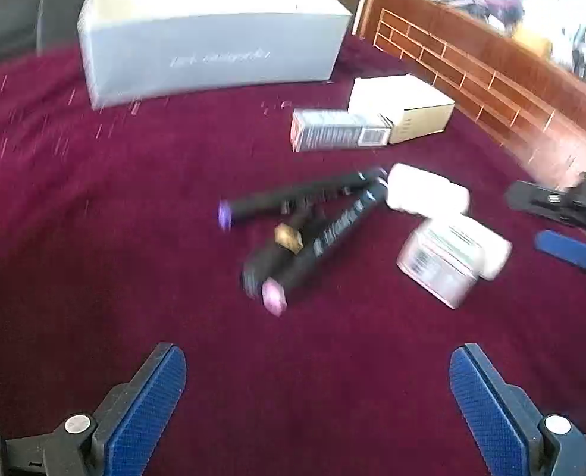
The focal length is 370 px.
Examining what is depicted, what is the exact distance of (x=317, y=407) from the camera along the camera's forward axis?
165 mm

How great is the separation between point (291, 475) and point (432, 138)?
1.163 feet

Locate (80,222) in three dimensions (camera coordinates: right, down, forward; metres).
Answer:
(-0.150, -0.012, 0.225)

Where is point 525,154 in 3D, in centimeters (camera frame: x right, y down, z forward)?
(60.7, -22.7, 80.3)

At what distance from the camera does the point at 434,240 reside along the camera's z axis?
0.210 m

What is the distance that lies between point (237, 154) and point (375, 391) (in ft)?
0.700

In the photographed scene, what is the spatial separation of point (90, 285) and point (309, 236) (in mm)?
138

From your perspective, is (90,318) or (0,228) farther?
(0,228)

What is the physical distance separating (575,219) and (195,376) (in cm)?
21.4

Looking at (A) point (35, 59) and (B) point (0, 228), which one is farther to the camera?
(A) point (35, 59)

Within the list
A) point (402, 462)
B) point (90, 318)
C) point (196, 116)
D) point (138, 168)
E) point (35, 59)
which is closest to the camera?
point (402, 462)

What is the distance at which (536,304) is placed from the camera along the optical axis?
22.7cm

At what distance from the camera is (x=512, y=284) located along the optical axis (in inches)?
9.40

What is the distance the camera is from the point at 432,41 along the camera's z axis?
3.145ft

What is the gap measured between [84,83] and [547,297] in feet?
1.715

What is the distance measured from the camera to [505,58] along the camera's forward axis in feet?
2.469

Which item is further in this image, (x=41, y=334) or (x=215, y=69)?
(x=215, y=69)

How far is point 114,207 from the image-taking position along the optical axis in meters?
0.239

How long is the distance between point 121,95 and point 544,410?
1.513 feet

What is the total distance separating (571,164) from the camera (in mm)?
698

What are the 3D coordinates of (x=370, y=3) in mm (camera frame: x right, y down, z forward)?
(287, -919, 1193)

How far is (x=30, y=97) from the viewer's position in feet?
1.084

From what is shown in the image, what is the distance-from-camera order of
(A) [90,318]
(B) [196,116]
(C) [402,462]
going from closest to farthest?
(C) [402,462]
(A) [90,318]
(B) [196,116]
